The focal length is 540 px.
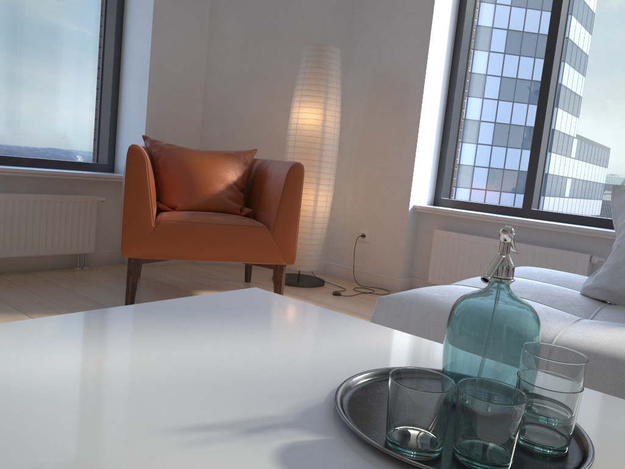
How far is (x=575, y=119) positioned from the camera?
337 centimetres

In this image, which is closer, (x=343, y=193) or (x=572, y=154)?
(x=572, y=154)

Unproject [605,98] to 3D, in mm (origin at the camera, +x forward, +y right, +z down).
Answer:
(3267, 1766, -820)

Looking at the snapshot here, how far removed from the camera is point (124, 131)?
12.0 feet

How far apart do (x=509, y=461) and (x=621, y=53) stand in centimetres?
334

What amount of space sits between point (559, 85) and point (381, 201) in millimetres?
1340

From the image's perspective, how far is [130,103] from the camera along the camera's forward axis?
3.62 meters

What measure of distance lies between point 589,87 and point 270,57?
6.87 ft

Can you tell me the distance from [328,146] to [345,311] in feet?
3.55

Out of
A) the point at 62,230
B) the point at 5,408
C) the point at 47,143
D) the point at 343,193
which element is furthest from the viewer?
the point at 343,193

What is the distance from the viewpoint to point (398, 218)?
366 centimetres

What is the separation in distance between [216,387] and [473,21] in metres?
3.68

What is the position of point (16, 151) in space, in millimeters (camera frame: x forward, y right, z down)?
(3370, -1841, -519)

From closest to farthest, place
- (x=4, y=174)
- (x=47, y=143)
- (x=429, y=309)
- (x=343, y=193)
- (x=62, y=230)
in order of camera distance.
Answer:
(x=429, y=309) < (x=4, y=174) < (x=62, y=230) < (x=47, y=143) < (x=343, y=193)

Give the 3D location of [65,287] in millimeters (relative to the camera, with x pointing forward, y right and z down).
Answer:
(2921, -1332, 285)

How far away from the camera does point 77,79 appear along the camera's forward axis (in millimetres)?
3594

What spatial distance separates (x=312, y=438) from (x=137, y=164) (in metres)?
2.13

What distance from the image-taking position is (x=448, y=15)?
3.61m

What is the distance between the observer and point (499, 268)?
75cm

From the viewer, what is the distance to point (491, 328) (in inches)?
28.2

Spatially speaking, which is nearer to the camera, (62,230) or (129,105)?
(62,230)

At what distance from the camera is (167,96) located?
3.61 meters

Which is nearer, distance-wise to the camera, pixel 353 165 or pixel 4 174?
pixel 4 174
